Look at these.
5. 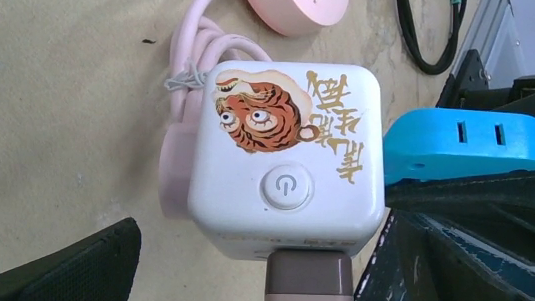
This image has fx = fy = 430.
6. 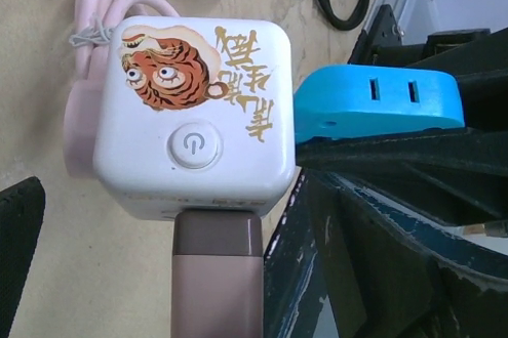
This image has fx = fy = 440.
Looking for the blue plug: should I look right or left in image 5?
Right.
